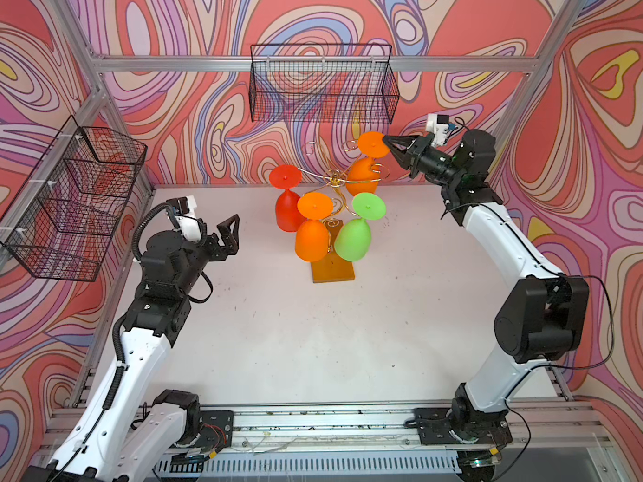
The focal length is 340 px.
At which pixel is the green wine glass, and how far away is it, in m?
(352, 238), 0.800 m
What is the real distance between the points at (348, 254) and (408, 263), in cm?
31.3
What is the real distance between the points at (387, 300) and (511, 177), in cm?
56.5
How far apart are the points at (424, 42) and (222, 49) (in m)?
0.548
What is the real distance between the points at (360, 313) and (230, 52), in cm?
79.8
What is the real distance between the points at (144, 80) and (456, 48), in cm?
87.7
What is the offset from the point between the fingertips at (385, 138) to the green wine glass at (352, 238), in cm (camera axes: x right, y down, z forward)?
-7.2, 23.2, 1.5
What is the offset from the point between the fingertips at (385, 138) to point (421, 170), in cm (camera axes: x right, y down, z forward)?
6.6, 8.0, -4.9
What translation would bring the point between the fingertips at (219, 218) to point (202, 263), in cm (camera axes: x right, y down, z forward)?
-0.8, 8.2, -10.6
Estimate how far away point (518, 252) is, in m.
0.529
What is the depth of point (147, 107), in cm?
103.3
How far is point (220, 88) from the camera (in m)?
1.006
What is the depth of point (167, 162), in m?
1.200
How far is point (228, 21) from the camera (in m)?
0.871
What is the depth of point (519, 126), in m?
1.042
